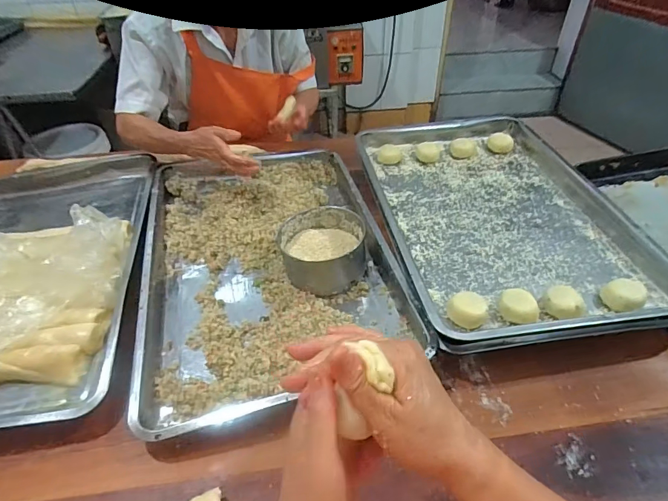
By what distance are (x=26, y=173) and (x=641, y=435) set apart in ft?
4.002

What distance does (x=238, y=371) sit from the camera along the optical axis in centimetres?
56.6

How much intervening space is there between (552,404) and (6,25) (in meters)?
2.617

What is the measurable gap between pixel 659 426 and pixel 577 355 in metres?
0.117

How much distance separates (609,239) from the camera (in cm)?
70.9

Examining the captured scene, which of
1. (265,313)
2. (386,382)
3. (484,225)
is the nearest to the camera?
(386,382)

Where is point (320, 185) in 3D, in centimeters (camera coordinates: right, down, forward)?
(-2.9, -14.1, 91.3)

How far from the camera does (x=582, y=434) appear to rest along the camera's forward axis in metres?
0.518

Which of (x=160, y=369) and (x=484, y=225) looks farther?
(x=484, y=225)

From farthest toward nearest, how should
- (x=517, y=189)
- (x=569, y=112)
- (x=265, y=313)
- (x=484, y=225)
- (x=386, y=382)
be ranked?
1. (x=569, y=112)
2. (x=517, y=189)
3. (x=484, y=225)
4. (x=265, y=313)
5. (x=386, y=382)

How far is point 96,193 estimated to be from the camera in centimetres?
91.8

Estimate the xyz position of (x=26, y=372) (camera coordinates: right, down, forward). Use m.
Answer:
(-0.424, 0.168, 0.581)

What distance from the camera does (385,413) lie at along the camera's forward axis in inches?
10.68

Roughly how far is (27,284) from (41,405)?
0.661 feet

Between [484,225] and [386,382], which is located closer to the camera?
[386,382]

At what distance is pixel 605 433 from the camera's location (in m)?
0.514

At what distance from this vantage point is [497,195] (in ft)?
2.712

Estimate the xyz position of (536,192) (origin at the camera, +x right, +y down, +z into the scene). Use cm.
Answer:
(39.6, -11.3, 82.6)

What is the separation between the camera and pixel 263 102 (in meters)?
1.062

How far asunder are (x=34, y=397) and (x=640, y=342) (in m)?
0.849

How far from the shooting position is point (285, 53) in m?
1.004

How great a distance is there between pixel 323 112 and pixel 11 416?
79.98 inches

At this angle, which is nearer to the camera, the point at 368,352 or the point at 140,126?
the point at 368,352
